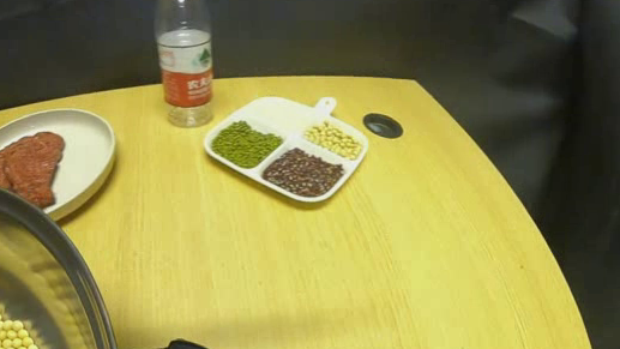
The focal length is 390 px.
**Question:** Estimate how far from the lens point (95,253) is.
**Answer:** 11.8 inches.

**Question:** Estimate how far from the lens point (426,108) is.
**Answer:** 23.3 inches.

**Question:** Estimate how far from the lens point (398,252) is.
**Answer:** 14.2 inches.

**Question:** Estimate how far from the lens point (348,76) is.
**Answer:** 24.8 inches.

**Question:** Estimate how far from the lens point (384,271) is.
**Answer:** 13.3 inches.

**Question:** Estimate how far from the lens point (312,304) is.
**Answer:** 11.8 inches.

